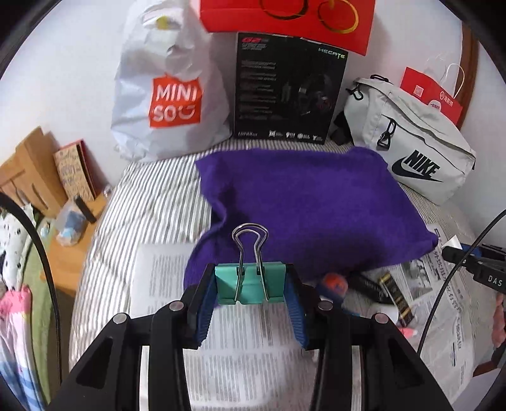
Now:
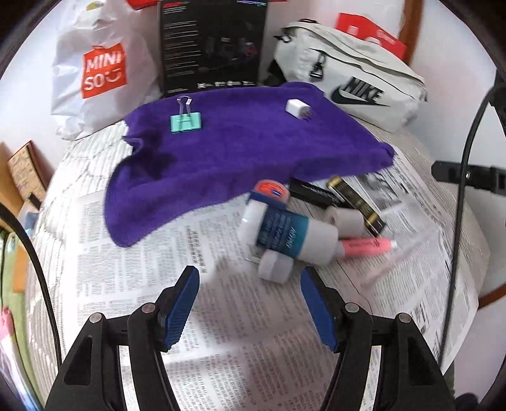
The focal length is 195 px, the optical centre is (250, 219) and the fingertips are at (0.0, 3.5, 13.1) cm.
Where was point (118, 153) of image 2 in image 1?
[187, 200]
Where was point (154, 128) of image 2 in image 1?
[229, 183]
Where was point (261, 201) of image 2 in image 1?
[327, 297]
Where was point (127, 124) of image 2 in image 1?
[199, 170]
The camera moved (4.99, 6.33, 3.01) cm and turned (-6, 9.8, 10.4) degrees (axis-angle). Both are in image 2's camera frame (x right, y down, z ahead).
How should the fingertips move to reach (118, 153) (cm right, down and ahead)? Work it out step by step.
Match in image 1: (187, 200)
Lens distortion: too large to triangulate
Depth ≈ 22.8 cm
Right of the camera ≈ -19.6 cm
Down from the camera ≈ -9.9 cm
Offset = (right, down, depth) - fingertips = (-19.6, -9.9, 22.8) - (0.0, 3.5, 13.1) = (-19.6, -13.4, 9.7) cm
Would closing now pinch that exact spot? no
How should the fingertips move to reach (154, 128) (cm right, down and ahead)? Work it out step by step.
Match in image 1: (229, 183)
Lens distortion: too large to triangulate
Depth ≈ 23.7 cm
Right of the camera ≈ -14.0 cm
Down from the camera ≈ -13.4 cm
Offset = (right, down, depth) - fingertips = (-14.0, -13.4, 23.7) - (0.0, 3.5, 13.1) = (-14.0, -16.9, 10.6) cm
Would closing now pinch that exact spot? no
